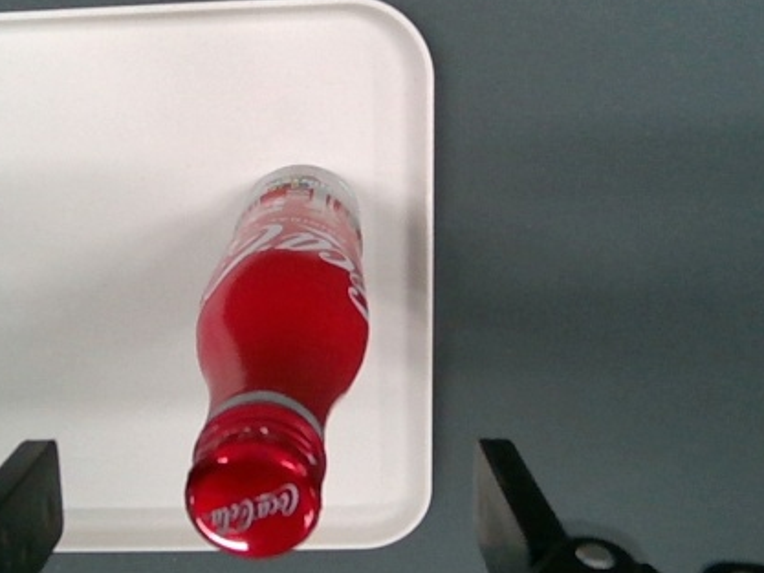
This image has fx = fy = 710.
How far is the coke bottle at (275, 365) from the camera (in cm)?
19.1
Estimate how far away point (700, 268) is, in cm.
31.9
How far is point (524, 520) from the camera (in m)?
0.106
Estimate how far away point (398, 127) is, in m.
0.302
